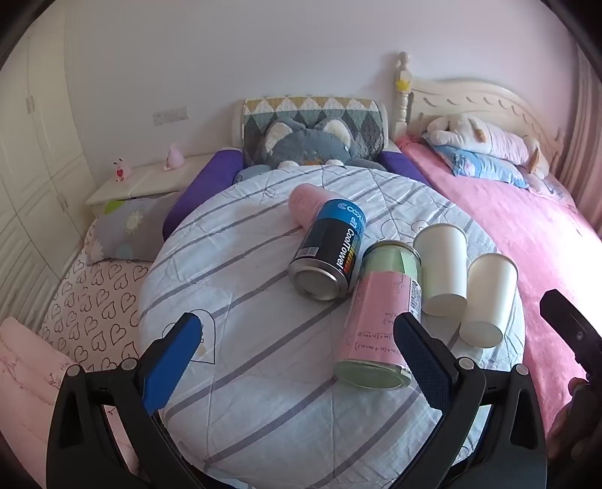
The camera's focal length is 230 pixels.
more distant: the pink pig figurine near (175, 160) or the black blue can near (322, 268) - the pink pig figurine
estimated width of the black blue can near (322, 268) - 6.0 cm
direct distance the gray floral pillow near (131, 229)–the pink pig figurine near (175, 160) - 49.4 cm
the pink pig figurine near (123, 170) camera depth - 116.3 cm
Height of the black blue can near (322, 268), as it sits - 5.9 cm
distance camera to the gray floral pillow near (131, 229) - 87.9 cm
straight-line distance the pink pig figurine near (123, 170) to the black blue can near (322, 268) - 159.7 cm
